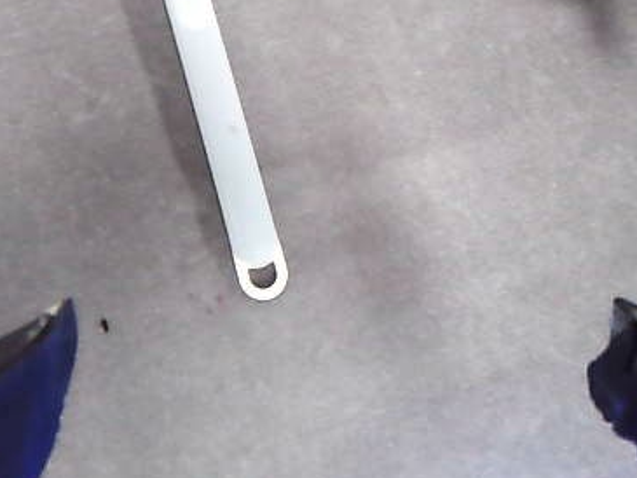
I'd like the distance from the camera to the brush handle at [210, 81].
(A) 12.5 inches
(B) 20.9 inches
A
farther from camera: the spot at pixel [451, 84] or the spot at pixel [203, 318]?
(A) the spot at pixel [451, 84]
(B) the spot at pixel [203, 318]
A
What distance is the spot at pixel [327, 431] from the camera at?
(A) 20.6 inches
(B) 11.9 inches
B
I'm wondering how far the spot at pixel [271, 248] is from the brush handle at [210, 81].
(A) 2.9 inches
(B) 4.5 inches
A
